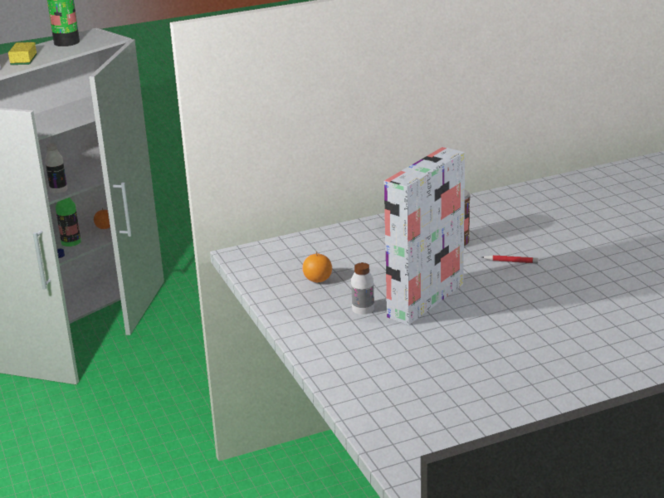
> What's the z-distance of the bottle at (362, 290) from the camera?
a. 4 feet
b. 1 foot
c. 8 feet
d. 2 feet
c.
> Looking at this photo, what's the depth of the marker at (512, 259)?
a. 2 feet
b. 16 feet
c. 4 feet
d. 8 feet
d.
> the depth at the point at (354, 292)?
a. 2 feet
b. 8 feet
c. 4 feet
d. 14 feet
b.
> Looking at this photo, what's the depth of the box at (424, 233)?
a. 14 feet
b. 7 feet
b.
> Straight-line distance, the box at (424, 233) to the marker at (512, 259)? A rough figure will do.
1 foot
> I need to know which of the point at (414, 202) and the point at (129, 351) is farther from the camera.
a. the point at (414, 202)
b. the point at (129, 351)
b.
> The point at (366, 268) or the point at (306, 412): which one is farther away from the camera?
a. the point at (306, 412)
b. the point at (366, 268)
a.
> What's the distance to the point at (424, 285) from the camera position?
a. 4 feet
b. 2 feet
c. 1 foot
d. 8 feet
d.
